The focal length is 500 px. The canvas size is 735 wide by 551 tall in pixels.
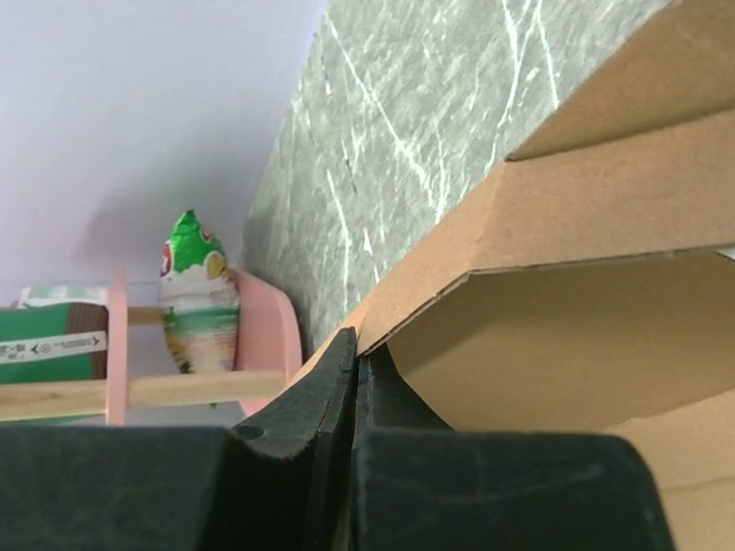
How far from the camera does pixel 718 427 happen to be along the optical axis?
0.553 ft

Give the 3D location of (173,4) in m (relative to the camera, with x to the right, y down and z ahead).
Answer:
(-0.202, -0.282, 0.519)

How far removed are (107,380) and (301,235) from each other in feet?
0.81

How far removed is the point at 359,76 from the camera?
45.2 cm

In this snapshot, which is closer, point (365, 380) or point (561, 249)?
point (561, 249)

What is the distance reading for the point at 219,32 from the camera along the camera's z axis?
55.5 centimetres

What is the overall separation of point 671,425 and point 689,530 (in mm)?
37

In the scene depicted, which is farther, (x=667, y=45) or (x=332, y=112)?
(x=332, y=112)

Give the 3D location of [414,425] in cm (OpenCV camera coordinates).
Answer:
(0.8, 2.4, 7.9)

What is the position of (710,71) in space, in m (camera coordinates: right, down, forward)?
(0.050, -0.030, 0.071)

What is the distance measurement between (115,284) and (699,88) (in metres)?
0.55

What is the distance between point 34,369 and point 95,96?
32.9 centimetres

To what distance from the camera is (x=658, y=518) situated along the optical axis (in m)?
0.03

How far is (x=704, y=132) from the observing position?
0.07 metres

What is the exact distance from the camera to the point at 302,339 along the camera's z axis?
558mm

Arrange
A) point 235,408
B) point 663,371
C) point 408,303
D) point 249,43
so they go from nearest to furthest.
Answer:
point 408,303 < point 663,371 < point 249,43 < point 235,408

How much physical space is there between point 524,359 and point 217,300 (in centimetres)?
59.3

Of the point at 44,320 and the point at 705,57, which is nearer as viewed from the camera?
the point at 705,57

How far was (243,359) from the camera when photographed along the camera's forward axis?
27.01 inches

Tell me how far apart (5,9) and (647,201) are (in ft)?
2.04

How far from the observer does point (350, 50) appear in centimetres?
47.2

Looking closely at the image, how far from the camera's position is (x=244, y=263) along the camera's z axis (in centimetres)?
81.9

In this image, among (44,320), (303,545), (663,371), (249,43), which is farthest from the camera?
(249,43)
